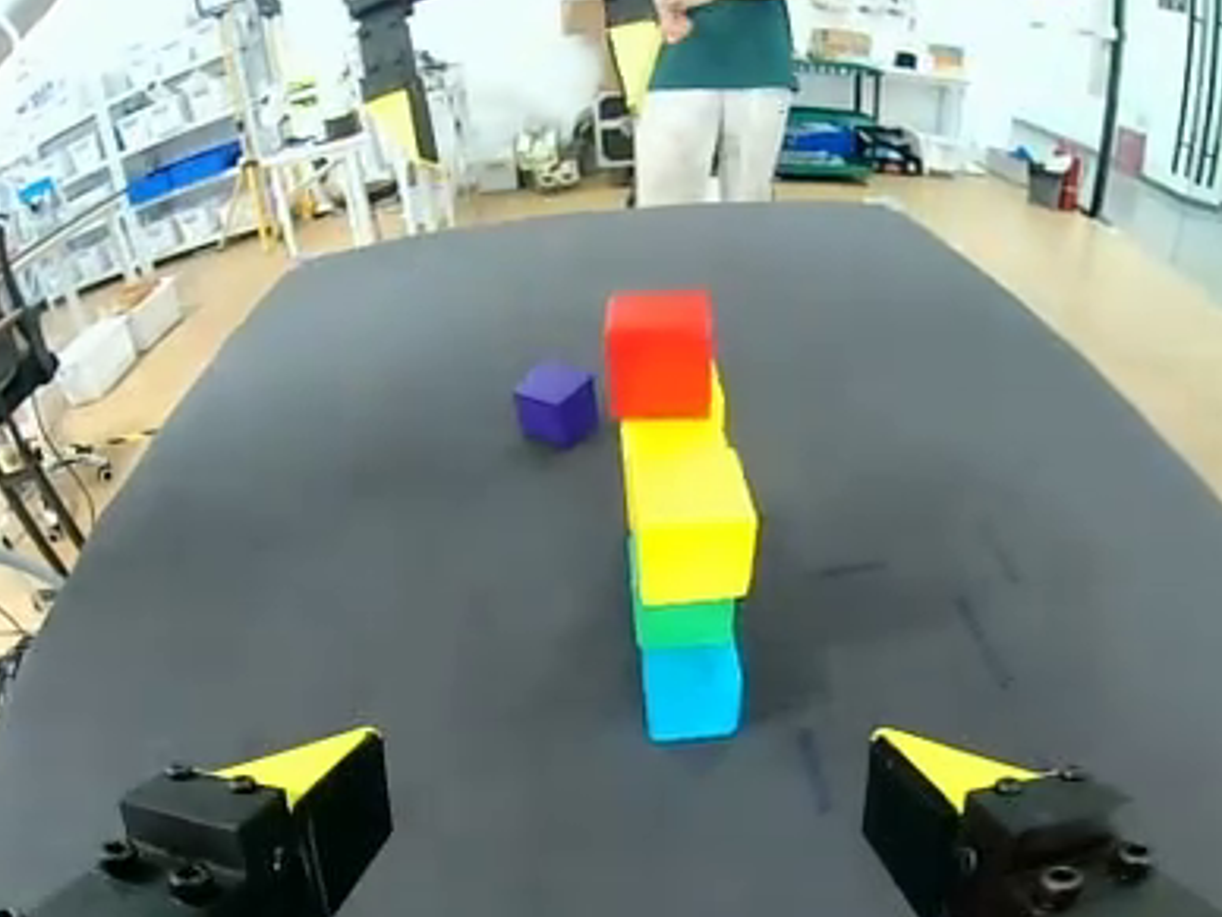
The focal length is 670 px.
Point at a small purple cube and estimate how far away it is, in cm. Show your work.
Position in the image: (555, 395)
Opposite edges: (555, 363), (555, 445)
Apparent size = 445 - 363 = 82 px
Real size: about 4.4 cm
Depth = focal length * real size / apparent size = 670 * 4.4 / 82 = 36.0 cm
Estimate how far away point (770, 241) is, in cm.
57.6
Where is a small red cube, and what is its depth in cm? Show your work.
Position in the image: (662, 332)
Opposite edges: (609, 354), (713, 354)
Apparent size = 713 - 609 = 104 px
Real size: about 2.9 cm
Depth = focal length * real size / apparent size = 670 * 2.9 / 104 = 18.7 cm
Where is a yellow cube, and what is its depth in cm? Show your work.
Position in the image: (688, 496)
Opposite edges: (686, 452), (702, 599)
Apparent size = sqrt((702 - 686)^2 + (599 - 452)^2) = 148 px
Real size: about 4.0 cm
Depth = focal length * real size / apparent size = 670 * 4.0 / 148 = 18.1 cm
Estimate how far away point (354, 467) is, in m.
0.340
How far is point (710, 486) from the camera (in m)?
0.175
